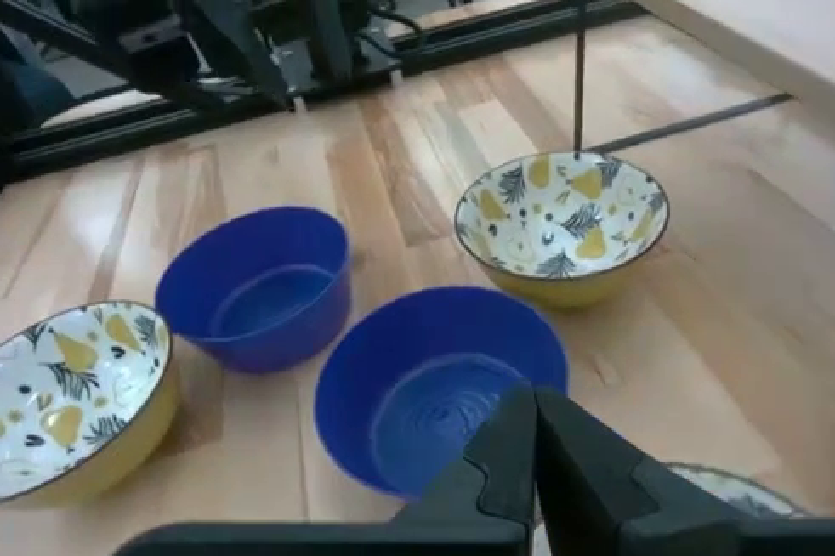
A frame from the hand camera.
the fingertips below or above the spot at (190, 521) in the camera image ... above
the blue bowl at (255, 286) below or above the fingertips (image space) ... above
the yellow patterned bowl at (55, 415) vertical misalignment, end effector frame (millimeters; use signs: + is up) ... -108
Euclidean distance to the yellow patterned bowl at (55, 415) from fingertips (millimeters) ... 320
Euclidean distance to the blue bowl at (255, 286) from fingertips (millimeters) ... 325
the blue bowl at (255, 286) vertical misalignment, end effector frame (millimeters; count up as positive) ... -65
